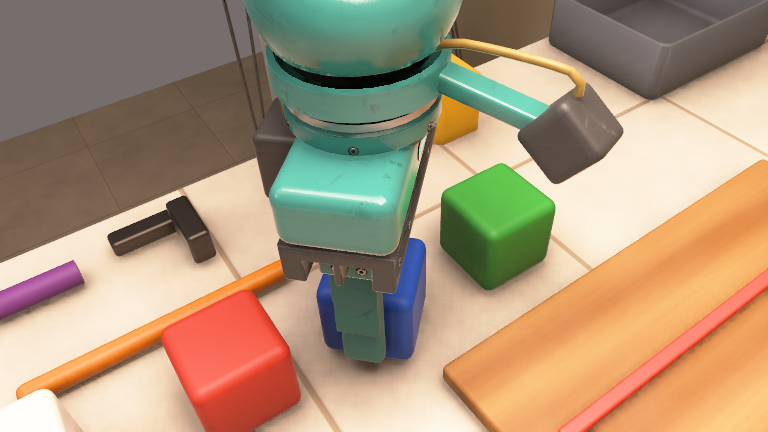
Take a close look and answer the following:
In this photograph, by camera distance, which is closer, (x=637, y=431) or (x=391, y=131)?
(x=391, y=131)

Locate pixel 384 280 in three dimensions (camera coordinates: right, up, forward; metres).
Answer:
(0.000, -0.025, 0.245)

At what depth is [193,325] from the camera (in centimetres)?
30.7

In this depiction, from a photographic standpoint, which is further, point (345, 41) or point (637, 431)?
point (637, 431)

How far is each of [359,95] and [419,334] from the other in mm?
181

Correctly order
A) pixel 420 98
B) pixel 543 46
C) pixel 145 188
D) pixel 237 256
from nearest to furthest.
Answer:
pixel 420 98 < pixel 237 256 < pixel 543 46 < pixel 145 188

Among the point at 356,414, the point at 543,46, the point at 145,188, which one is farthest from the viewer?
the point at 145,188

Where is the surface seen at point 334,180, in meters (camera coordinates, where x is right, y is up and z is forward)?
(-0.018, 0.013, 0.228)

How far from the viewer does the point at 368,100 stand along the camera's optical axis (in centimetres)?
21.5

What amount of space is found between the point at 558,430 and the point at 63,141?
207.2 centimetres

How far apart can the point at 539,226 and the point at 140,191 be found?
5.482ft

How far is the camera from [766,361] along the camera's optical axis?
12.68 inches

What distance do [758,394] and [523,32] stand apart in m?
1.18

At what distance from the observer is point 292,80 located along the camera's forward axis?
220 millimetres

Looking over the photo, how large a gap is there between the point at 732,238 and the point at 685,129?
4.96 inches

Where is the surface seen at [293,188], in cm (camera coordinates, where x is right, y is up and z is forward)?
(-3.2, 1.0, 22.6)

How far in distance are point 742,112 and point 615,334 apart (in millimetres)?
261

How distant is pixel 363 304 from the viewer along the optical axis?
0.938 ft

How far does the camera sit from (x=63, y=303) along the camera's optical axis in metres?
0.38

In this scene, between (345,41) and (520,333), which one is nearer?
(345,41)

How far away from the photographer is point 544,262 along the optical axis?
1.284 ft

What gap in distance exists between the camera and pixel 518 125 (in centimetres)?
22.4

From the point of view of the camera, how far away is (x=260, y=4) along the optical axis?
0.20m
